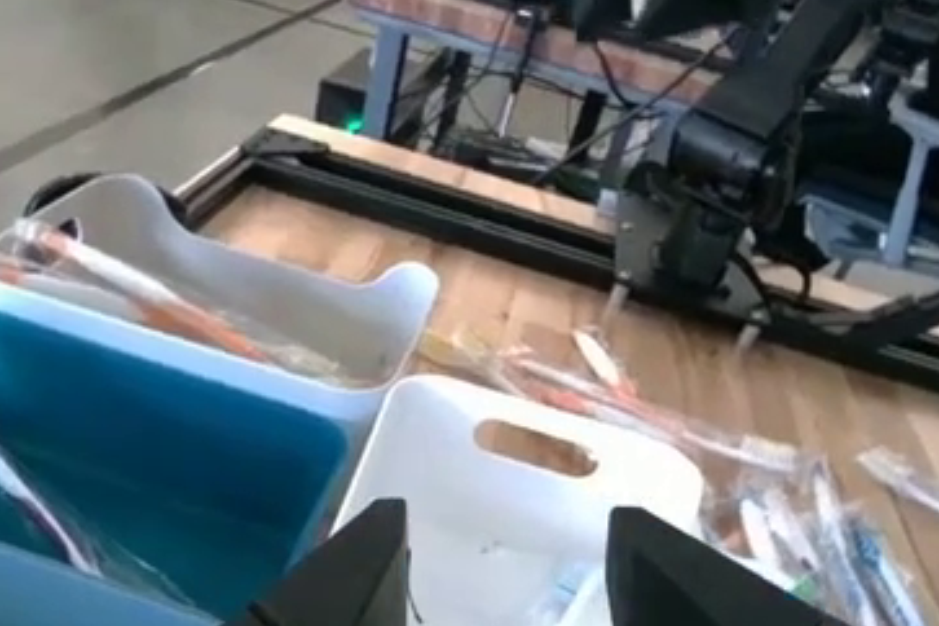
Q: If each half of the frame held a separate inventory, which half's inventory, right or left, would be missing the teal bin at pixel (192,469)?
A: right
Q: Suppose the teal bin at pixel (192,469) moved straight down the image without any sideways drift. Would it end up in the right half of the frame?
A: no
